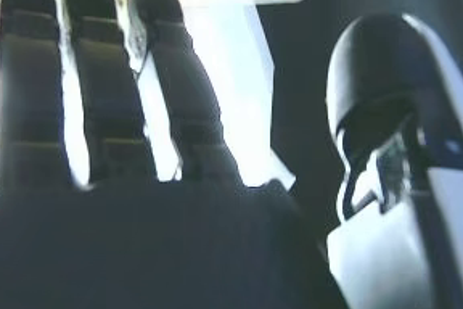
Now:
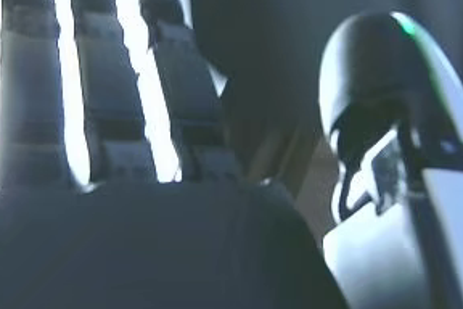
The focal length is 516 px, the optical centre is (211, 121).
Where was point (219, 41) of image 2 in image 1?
[294, 141]
